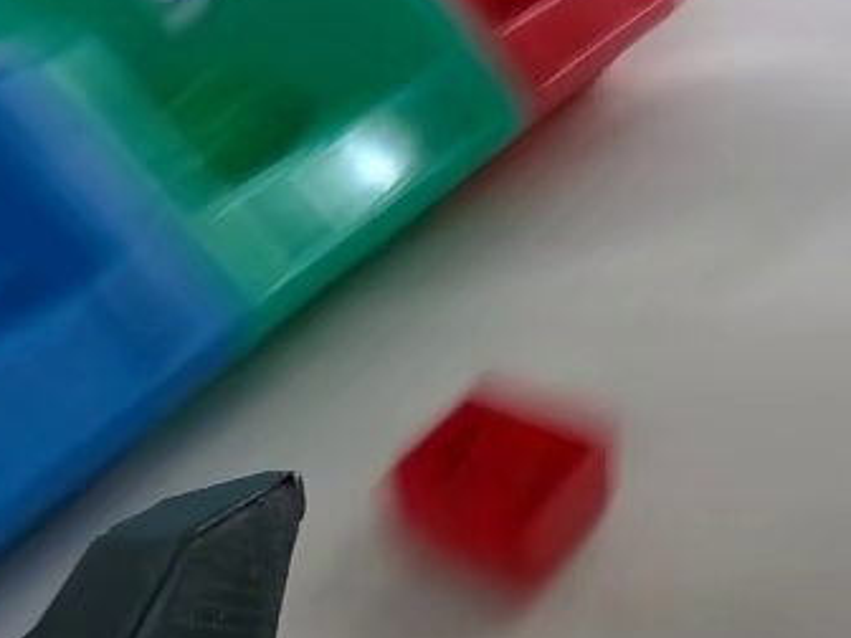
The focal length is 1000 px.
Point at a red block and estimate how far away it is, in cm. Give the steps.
Position in the image: (500, 487)
Endpoints: (445, 566), (555, 409)
Span in the image = √((555 − 445)² + (566 − 409)²) = 192 px
Physical span ≈ 3.6 cm
Depth = focal length × physical span ÷ span in the image = 1000 × 3.6 ÷ 192 = 18.8 cm
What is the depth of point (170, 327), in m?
0.187
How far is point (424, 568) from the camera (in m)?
0.187
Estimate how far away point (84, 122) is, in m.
0.187
